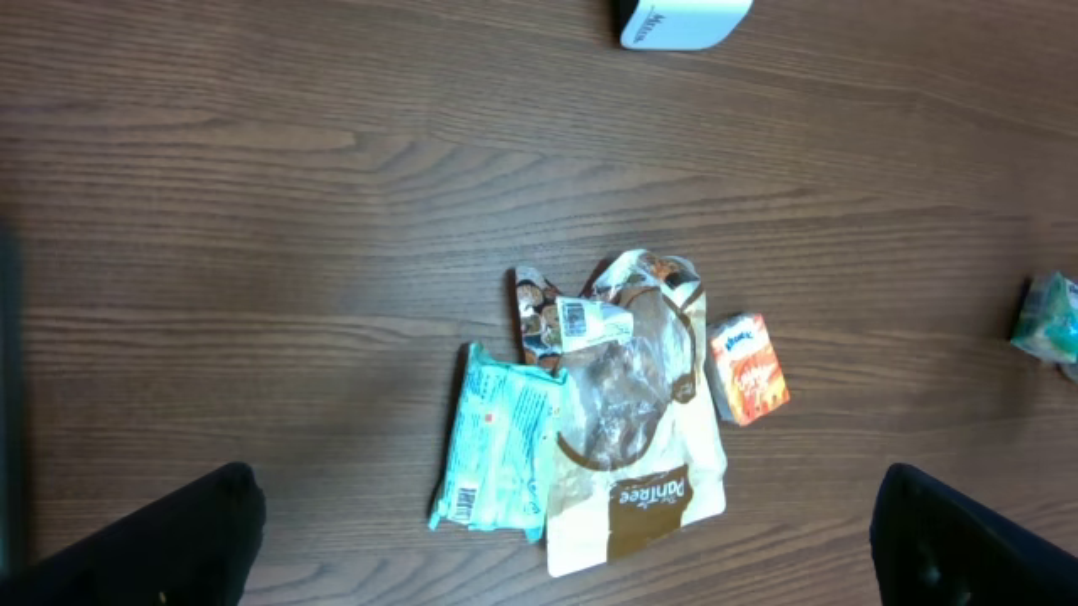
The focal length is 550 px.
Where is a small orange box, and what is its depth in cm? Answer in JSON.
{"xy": [747, 379], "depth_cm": 41.3}
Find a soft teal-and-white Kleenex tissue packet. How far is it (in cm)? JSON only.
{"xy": [499, 468], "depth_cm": 36.3}
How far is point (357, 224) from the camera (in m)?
0.362
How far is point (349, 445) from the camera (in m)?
0.360
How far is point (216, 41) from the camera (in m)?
0.340
